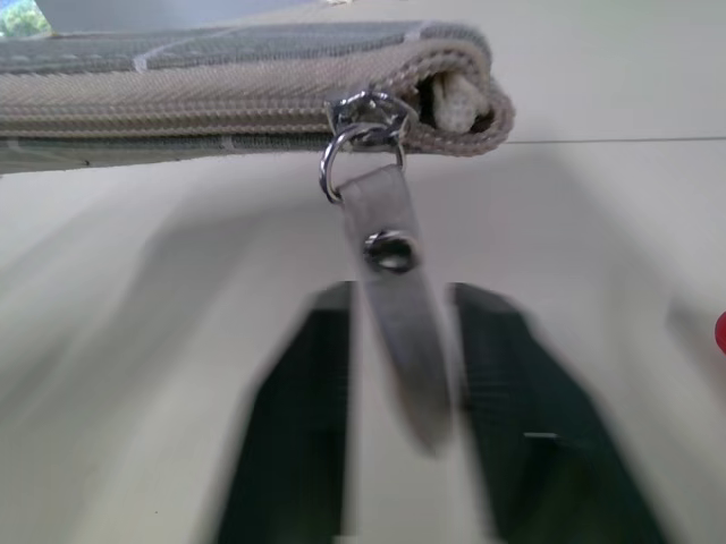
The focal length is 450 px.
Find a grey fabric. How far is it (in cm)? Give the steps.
Position in the image: (377, 201)
Edges: (375, 317), (431, 303)
Size in pixels = sqrt((431 - 375)^2 + (317 - 303)^2) = 58 px
Actual size: about 1.1 cm
Distance = focal length * actual size / size in pixels = 450 * 1.1 / 58 = 8.5 cm
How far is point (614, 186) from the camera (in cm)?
16.9
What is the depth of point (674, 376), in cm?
11.0
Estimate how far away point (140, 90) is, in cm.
9.5
